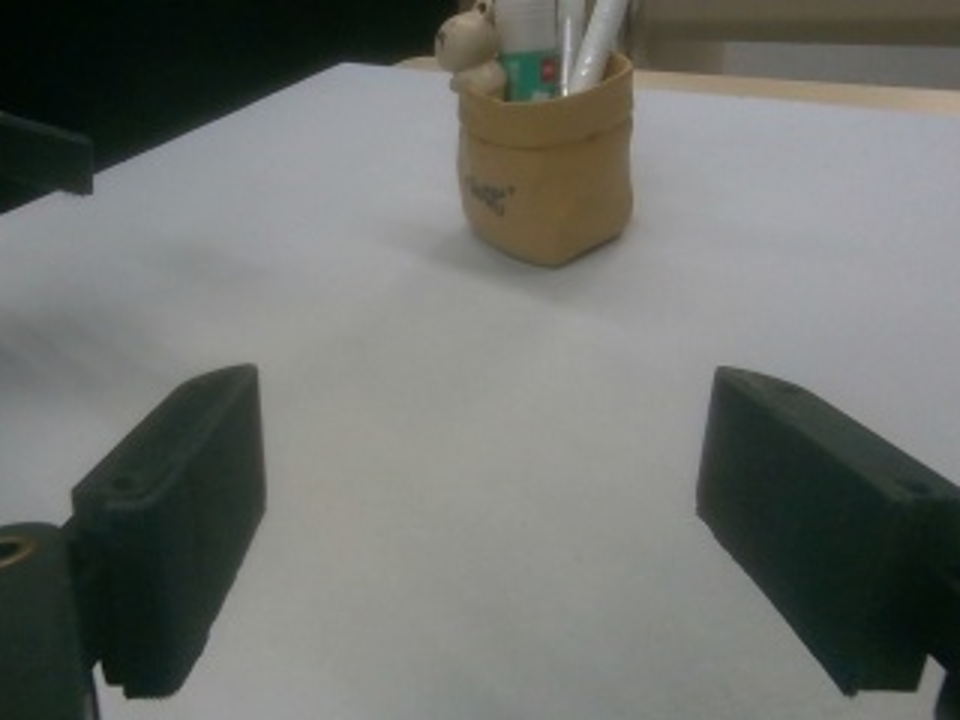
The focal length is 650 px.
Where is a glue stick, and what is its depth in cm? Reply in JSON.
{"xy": [526, 85], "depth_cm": 28.9}
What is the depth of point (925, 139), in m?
0.34
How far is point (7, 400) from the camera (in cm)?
29.3
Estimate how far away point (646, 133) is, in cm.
40.2
